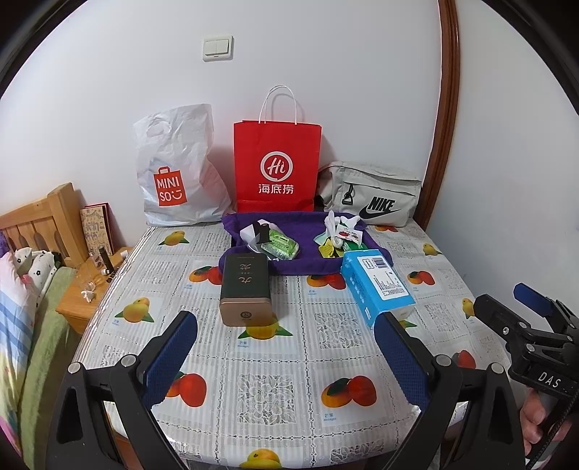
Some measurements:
What's the distance to the green packet at (280, 247) from the camera position, in inches? Roughly is fine.
It's about 19 in away.
Which is closest to the camera between the fruit-print table at (271, 380) and the dark green tin at (246, 289)?
The fruit-print table is the nearer one.
depth from camera for the blue tissue pack at (376, 285)
[inches] Roughly is fine.
It's 15 in away.
Does the camera see the white Miniso bag at (177, 173) from a shorter distance than the grey Nike bag at (373, 199)? (Y/N)
Y
checking depth order, the purple towel at (308, 231) or the point at (414, 355) nearer the camera?
The point at (414, 355) is closer.
how far is the blue tissue pack at (376, 285) from the grey Nike bag at (373, 199) in real life
[inches] Roughly is fine.
Straight line: 14 in.
What distance separates the red paper bag at (277, 166) from the camera, in inches? Roughly is fine.
Estimated at 22 in.
What's the distance from my viewpoint to the point at (195, 291), in inches? Roughly is fine.
Its depth is about 16 in.
